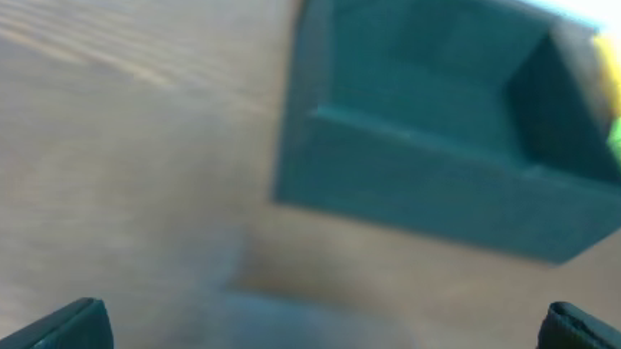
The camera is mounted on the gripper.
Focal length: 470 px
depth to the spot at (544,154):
346 mm
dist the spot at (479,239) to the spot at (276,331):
143 mm
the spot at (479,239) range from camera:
293 mm
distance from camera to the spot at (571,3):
635 mm
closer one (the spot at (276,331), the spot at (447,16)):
the spot at (276,331)
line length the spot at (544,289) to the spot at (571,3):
507 mm
